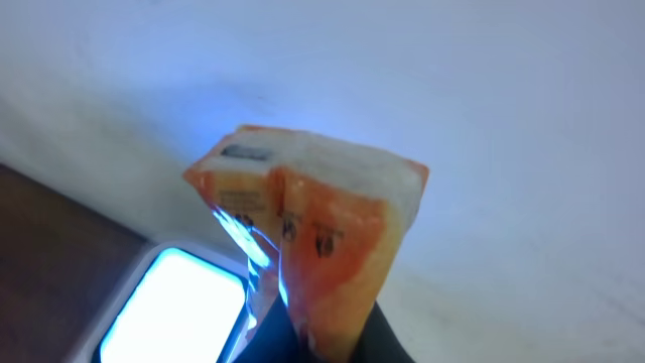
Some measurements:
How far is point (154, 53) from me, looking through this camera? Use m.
About 0.189 m.

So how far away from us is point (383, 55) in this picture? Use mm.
About 147 mm.

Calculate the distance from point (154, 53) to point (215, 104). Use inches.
About 1.7 in.

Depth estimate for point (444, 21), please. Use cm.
About 13.2 cm.

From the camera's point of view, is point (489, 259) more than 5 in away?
Yes.

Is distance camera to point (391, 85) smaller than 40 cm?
Yes.

